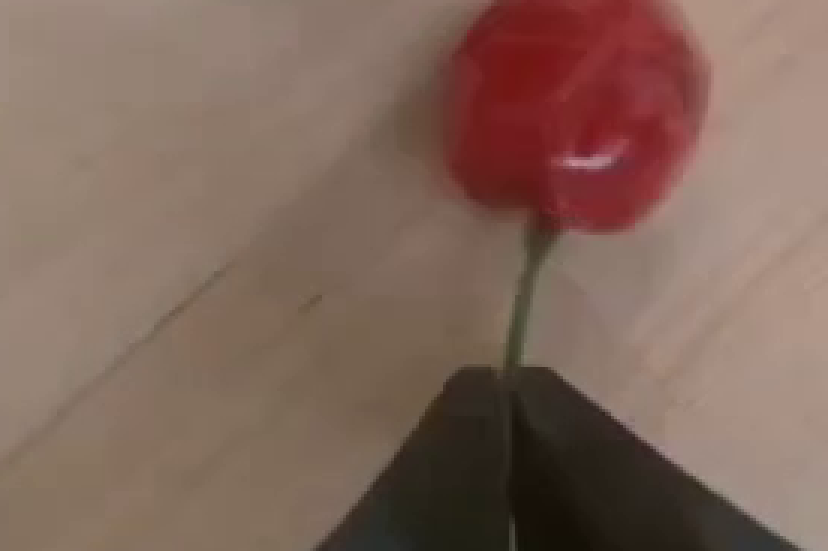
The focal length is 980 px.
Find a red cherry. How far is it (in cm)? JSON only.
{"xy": [579, 73], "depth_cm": 9.0}
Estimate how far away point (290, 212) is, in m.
0.099
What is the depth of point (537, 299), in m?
0.105
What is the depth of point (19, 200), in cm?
9.3
